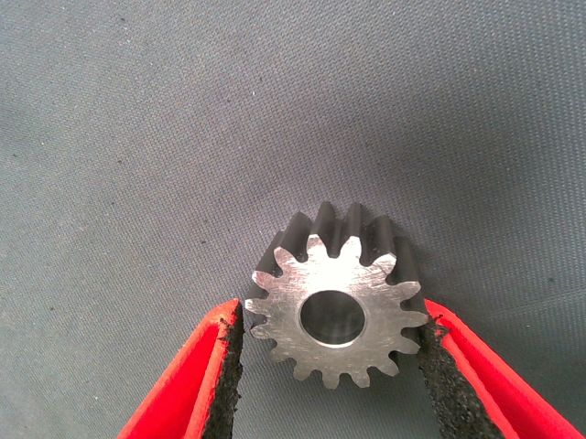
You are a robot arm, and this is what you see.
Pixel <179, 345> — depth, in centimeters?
Roughly 12.2 cm.
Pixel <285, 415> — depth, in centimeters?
Roughly 12.5 cm.
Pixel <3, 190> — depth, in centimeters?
Roughly 11.2 cm.
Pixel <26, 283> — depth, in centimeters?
Roughly 12.4 cm.
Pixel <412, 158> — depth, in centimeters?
Roughly 8.9 cm.
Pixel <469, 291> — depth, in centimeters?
Roughly 9.9 cm.
